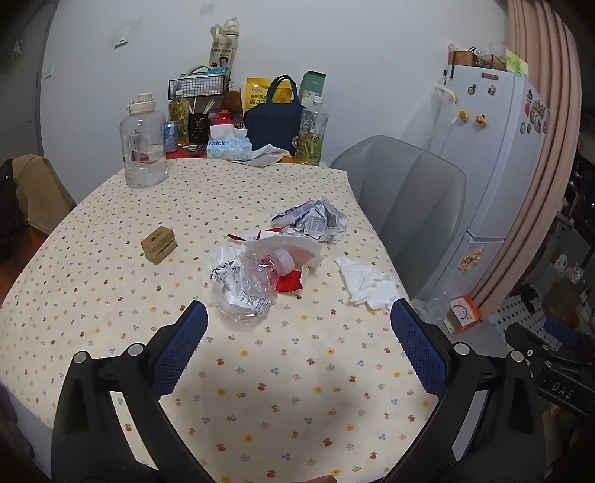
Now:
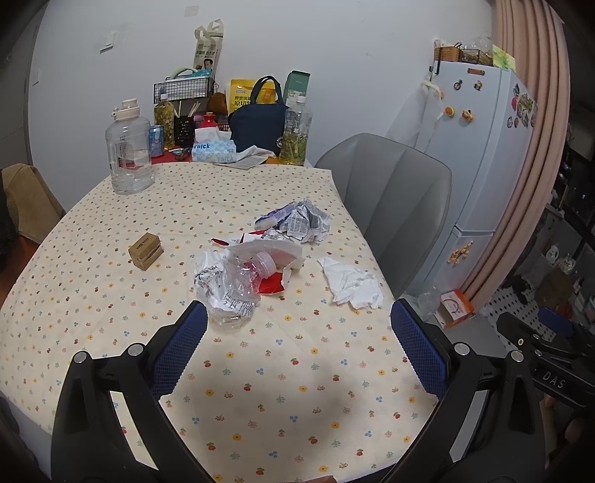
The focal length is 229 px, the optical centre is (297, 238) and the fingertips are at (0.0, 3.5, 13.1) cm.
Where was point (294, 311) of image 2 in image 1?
[311, 310]
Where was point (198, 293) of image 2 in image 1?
[214, 288]
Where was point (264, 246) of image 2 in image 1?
[282, 242]
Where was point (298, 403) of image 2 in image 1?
[312, 404]
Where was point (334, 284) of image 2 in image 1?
[351, 284]
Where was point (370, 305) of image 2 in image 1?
[387, 307]
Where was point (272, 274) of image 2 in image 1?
[289, 271]
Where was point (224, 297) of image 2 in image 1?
[240, 293]
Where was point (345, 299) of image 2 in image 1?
[362, 299]
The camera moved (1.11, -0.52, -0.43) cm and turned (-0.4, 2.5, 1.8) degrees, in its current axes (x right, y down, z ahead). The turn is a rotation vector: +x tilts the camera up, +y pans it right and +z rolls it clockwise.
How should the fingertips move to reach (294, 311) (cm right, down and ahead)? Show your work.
Same point in image 1: (311, 310)
Lens distortion: small
With the camera's turn undone = (311, 310) rotated by (0.4, -2.5, -1.8) degrees = (303, 308)
Shift in x = 303 - 294 = 9 px, too small to triangulate
Depth ~ 26.5 cm
Right of the camera ~ -0.3 cm
Down from the camera ~ 8.8 cm
From the fingertips = (right, down, depth) - fingertips = (-0.3, 8.8, 26.5) - (0.0, 3.5, 13.1) = (-0.3, 5.3, 13.4) cm
Between the fingers? no
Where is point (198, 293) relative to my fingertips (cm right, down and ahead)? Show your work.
Same point in image 1: (214, 288)
Lens distortion: small
With the camera's turn undone = (214, 288) rotated by (0.4, -2.5, -1.8) degrees = (204, 290)
Shift in x = 204 - 198 = 6 px, too small to triangulate
Depth ~ 21.9 cm
Right of the camera ~ -10.3 cm
Down from the camera ~ 5.8 cm
From the fingertips = (right, down, depth) - fingertips = (-10.3, 5.8, 21.9) - (0.0, 3.5, 13.1) = (-10.3, 2.3, 8.8) cm
Between the fingers? no
